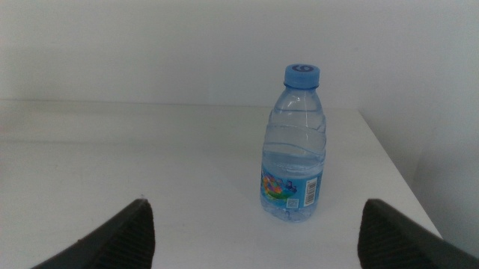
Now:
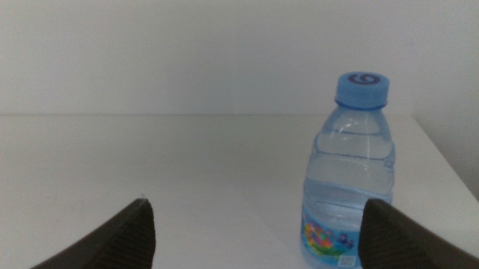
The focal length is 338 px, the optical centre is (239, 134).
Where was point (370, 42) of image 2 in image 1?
[323, 46]
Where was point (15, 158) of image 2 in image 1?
[14, 133]
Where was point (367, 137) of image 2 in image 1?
[306, 110]
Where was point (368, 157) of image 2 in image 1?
[307, 126]
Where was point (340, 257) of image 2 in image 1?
[287, 200]
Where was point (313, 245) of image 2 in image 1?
[268, 193]
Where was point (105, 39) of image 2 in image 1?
[98, 32]
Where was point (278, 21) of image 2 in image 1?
[249, 25]
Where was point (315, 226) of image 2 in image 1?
[270, 177]
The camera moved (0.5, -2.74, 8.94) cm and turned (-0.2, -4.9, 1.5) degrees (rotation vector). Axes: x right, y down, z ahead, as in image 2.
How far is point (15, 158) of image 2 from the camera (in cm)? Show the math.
Same point in image 1: (14, 133)
Lens distortion: small
With the camera's turn undone = (14, 133) rotated by (0.2, 4.9, -1.5) degrees = (54, 137)
Parallax in x = 54 - 15 = 39 px
Pixels from centre = 54 - 239 = -185 px
Depth = (focal length * move right - pixels from centre * move ahead) / parallax = (338 * 0.5 - (-185) * 8.94) / 39 = (169 - (-1653.9)) / 39 = 1822.9 / 39 = 46.7 cm
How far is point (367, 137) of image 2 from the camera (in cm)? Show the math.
Same point in image 1: (306, 110)
Lens distortion: small
With the camera's turn undone = (306, 110) rotated by (0.2, 4.9, -1.5) degrees = (336, 106)
Parallax in x = 336 - 367 = -31 px
Pixels from centre = 336 - 239 = 97 px
Depth = (focal length * move right - pixels from centre * move ahead) / parallax = (338 * 0.5 - 97 * 8.94) / (-31) = (169 - 867.18) / (-31) = -698.18 / (-31) = 22.5 cm
